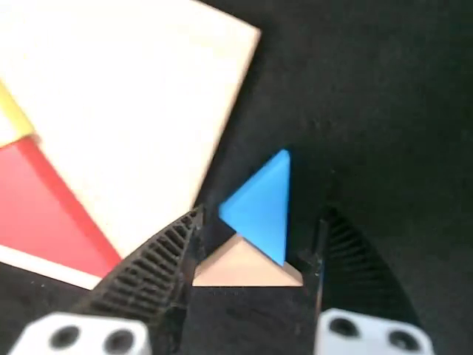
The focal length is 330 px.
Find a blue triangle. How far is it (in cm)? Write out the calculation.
Location: (255, 211)
Edge pixels: (221, 203), (288, 207)
Size in pixels = sqrt((288 - 221)^2 + (207 - 203)^2) = 67 px
True size: about 2.5 cm
Distance = focal length * true size / size in pixels = 330 * 2.5 / 67 = 12.3 cm
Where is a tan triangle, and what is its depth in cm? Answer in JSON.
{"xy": [237, 264], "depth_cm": 13.5}
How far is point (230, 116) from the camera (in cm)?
11.6
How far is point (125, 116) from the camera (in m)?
0.115
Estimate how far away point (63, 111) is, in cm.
11.5
